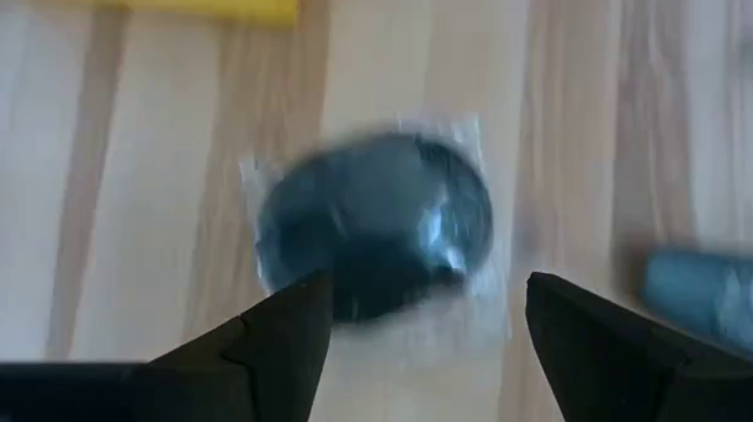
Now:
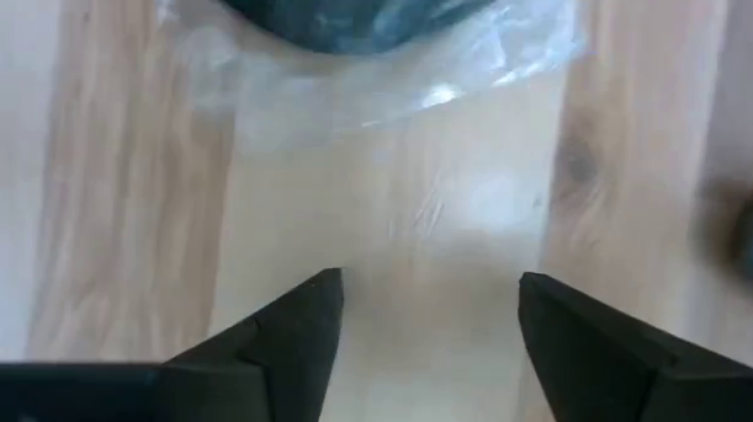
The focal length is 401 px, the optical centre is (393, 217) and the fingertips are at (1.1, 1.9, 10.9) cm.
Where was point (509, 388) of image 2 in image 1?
[491, 398]
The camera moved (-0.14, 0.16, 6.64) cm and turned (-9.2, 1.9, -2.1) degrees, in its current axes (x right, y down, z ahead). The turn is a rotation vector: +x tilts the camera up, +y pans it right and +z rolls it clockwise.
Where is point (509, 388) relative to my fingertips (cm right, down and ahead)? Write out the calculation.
In image 1: (491, 398)
Lens distortion: small
With the camera's turn undone = (491, 398) rotated by (9.2, -1.9, 2.1) degrees = (467, 327)
Shift in y = 327 - 388 = -61 px
Pixels from centre = 327 - 217 = 110 px
Depth = (focal length × move down - pixels from centre × move ahead) / shift = (401 × 0.16 - 110 × 6.64) / (-61) = (64.16 - 730.4) / (-61) = -666.24 / (-61) = 10.9 cm
Right of the camera = (x - centre x) × depth / focal length = (509 - 393) × 10.9 / 401 = 3.2 cm
Down from the camera = (y - centre y) × depth / focal length = (388 - 217) × 10.9 / 401 = 4.6 cm
From the fingertips = (right, down, depth) - fingertips = (3.2, 4.6, 10.9) - (1.1, 1.9, 10.9) = (2.1, 2.7, 0.0) cm
Would the fingertips close on that exact spot? no
